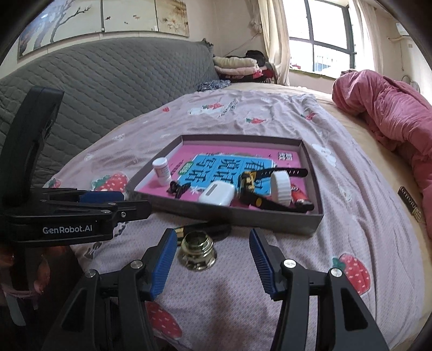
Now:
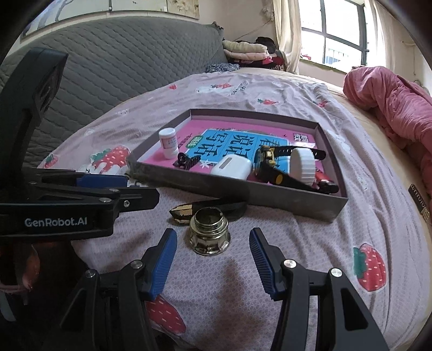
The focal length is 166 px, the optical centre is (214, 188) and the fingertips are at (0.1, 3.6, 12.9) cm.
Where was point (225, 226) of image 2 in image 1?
[211, 246]
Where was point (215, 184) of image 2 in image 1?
[202, 209]
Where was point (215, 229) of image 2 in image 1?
[202, 248]
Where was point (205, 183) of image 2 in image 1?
[194, 209]
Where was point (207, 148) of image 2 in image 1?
[197, 174]
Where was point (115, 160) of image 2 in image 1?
[114, 187]
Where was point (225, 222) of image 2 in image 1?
[210, 242]
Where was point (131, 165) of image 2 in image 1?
[129, 194]
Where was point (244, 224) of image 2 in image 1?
[229, 242]
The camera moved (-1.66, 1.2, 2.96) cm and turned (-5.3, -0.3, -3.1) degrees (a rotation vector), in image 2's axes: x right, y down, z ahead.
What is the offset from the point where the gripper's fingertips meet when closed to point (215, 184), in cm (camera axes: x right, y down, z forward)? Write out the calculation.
Match in image 1: (202, 209)
Lens distortion: small
Without the rotation = (202, 209) rotated by (5.3, 0.3, 3.1) degrees = (202, 193)
Shift in x = 202 - 215 = -13 px
Pixels from centre = 202 - 214 = -12 px
Depth = (focal length * move right - pixels from centre * move ahead) / shift = (166 * (-1.66) - (-12) * 2.96) / (-13) = (-275.56 - (-35.52)) / (-13) = -240.04 / (-13) = 18.5 cm
Right of the camera = (x - centre x) * depth / focal length = (215 - 214) * 18.5 / 166 = 0.1 cm
Down from the camera = (y - centre y) * depth / focal length = (184 - 188) * 18.5 / 166 = -0.4 cm
From the fingertips = (right, down, depth) - fingertips = (0.1, -0.4, 18.5) - (0.1, 3.6, 12.9) = (0.0, -4.0, 5.6) cm
Is that point where the fingertips would close? no
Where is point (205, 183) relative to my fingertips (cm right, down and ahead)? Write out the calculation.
Match in image 1: (194, 209)
Lens distortion: small
Without the rotation = (194, 209) rotated by (5.3, 0.3, 3.1) degrees = (194, 192)
Shift in x = 194 - 205 = -11 px
Pixels from centre = 194 - 214 = -20 px
Depth = (focal length * move right - pixels from centre * move ahead) / shift = (166 * (-1.66) - (-20) * 2.96) / (-11) = (-275.56 - (-59.2)) / (-11) = -216.36 / (-11) = 19.7 cm
Right of the camera = (x - centre x) * depth / focal length = (205 - 214) * 19.7 / 166 = -1.1 cm
Down from the camera = (y - centre y) * depth / focal length = (183 - 188) * 19.7 / 166 = -0.6 cm
From the fingertips = (right, down, depth) - fingertips = (-1.1, -0.6, 19.7) - (0.1, 3.6, 12.9) = (-1.2, -4.2, 6.8) cm
Is that point where the fingertips would close? no
